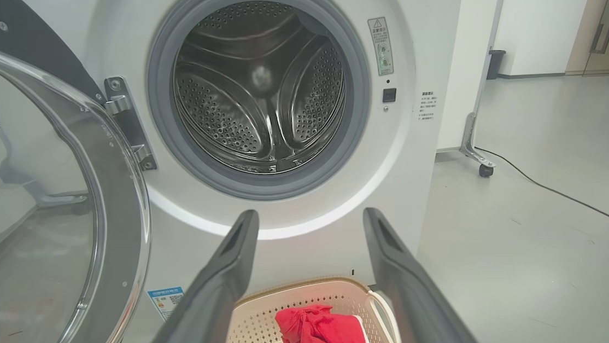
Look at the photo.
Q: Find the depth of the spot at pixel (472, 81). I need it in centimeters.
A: Maybe 102.0 cm.
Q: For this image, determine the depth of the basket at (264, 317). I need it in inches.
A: Maybe 18.8 in.
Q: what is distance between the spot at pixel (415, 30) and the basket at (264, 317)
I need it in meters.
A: They're about 0.518 m apart.
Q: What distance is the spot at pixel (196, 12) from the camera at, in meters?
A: It's roughly 0.327 m from the lens.
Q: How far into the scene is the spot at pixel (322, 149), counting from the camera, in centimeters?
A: Its depth is about 46.8 cm.
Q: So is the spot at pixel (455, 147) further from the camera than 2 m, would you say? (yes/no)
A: No.
